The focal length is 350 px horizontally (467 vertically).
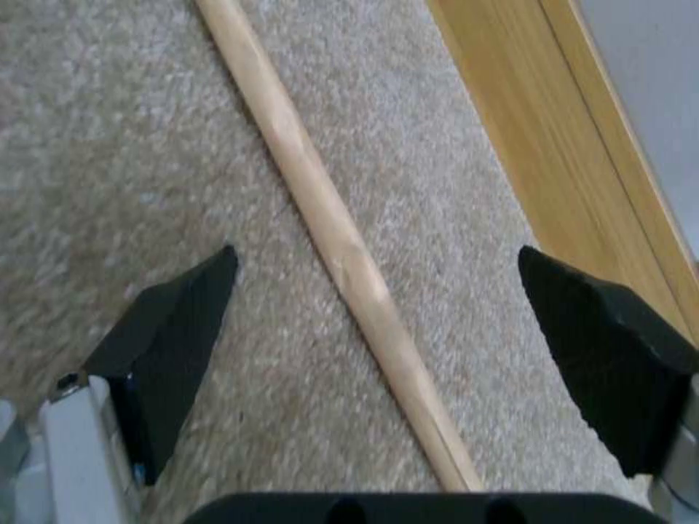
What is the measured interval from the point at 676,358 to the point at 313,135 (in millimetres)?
149

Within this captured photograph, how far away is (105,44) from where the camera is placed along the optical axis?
0.12 metres

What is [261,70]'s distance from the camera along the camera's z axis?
0.472 feet

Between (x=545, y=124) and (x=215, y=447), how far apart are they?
0.33m

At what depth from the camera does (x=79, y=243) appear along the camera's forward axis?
9.9 centimetres

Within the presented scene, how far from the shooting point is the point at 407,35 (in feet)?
0.96

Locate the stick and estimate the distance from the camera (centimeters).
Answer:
(328, 219), 14.8 centimeters

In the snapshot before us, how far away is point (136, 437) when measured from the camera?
7.2cm

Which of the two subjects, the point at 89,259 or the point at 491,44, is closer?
the point at 89,259

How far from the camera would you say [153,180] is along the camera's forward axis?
11.8 cm

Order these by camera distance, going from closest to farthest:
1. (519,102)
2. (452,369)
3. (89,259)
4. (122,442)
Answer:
(122,442)
(89,259)
(452,369)
(519,102)

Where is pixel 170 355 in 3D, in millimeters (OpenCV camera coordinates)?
(-42, 16, 83)

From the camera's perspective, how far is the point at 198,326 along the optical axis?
0.317 ft

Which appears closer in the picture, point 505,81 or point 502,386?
point 502,386

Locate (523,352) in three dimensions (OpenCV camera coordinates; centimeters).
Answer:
(12.5, 4.9, 26.0)

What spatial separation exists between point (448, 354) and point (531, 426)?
87 millimetres

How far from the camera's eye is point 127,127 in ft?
0.39

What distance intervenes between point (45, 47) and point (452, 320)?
198mm
